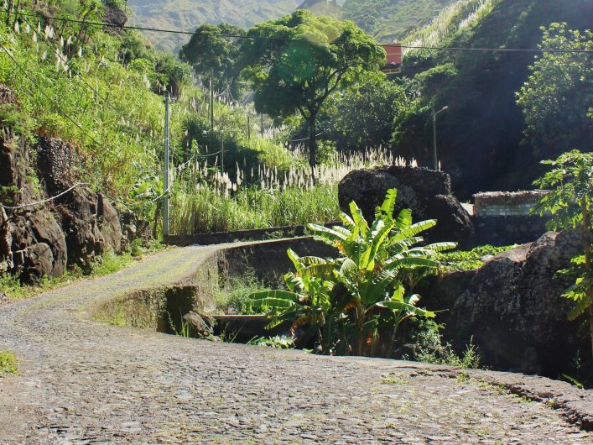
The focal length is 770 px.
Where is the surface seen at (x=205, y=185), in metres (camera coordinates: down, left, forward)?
(-1.13, 2.76, 23.02)

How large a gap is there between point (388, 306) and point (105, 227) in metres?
7.34

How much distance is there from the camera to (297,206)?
2345cm

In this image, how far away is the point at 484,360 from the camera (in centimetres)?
1089

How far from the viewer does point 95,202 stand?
15.5 meters

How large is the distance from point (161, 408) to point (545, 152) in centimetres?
3635

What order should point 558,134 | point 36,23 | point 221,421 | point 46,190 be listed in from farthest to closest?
point 558,134 > point 36,23 > point 46,190 > point 221,421

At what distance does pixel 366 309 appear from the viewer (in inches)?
454

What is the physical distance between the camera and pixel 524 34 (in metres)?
46.1

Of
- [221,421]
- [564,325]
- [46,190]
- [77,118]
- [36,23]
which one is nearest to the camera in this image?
[221,421]

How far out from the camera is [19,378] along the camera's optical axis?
591 centimetres

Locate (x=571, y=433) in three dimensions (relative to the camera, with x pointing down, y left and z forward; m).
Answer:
(1.27, -1.65, 4.66)

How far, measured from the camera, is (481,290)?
1159 cm

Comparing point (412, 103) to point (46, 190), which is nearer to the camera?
point (46, 190)

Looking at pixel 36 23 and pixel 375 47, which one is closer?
pixel 36 23

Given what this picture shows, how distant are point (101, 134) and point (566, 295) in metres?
12.6

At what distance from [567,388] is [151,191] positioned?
16.3m

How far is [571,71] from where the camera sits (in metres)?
35.7

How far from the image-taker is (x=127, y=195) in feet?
63.2

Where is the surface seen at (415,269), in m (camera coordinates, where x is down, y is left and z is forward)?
(0.77, -1.96, 12.68)

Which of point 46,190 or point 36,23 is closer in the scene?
point 46,190

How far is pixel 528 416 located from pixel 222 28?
57011mm

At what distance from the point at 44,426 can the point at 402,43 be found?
66.6m
